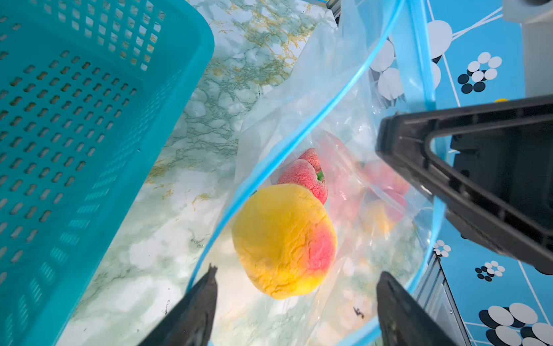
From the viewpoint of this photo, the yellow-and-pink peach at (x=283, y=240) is 13.8cm away.
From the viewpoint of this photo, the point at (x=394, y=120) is 8.0cm away.
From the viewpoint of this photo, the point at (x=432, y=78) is 7.7cm away.
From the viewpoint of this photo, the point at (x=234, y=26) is 37.8cm away.
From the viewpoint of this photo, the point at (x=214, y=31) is 35.2cm away.
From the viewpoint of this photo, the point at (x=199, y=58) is 20.9cm away.
